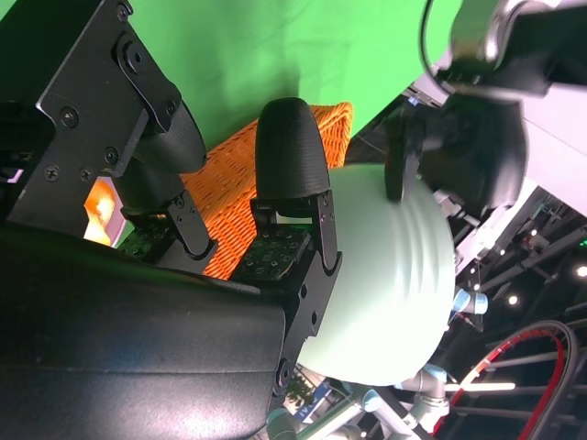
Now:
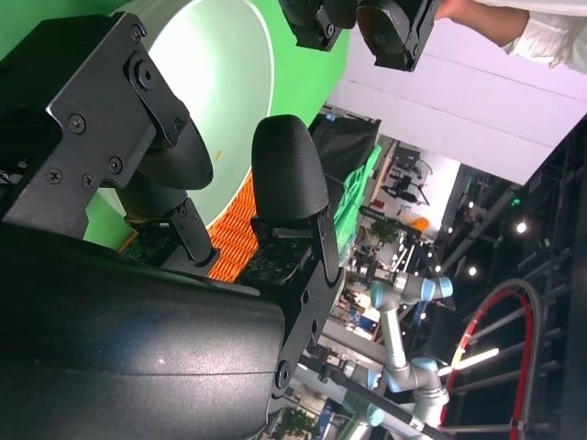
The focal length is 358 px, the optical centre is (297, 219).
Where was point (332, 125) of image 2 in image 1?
[412, 110]
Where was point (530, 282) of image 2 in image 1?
[573, 330]
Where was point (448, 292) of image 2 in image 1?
[481, 310]
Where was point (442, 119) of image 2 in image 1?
[532, 134]
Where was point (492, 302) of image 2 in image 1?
[524, 337]
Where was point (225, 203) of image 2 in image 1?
hidden
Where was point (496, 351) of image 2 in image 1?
[512, 386]
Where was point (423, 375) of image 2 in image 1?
[429, 381]
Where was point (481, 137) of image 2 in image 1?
[571, 163]
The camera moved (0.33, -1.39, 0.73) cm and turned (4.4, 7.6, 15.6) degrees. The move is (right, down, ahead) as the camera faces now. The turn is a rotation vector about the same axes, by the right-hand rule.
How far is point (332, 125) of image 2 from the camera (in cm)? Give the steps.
Same point in image 1: (412, 110)
Lens distortion: small
With the camera's turn undone = (412, 110) rotated by (-4.4, -7.6, -15.6) degrees = (332, 122)
Shift in y = 122 − 125 = -3 px, too small to triangulate
Depth ≈ 127.4 cm
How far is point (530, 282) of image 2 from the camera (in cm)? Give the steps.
Same point in image 1: (573, 330)
Lens distortion: small
With the camera's turn undone = (573, 330) rotated by (-4.4, -7.6, -15.6) degrees = (529, 282)
Shift in x = 529 − 530 = -1 px, too small to triangulate
Depth ≈ 446.1 cm
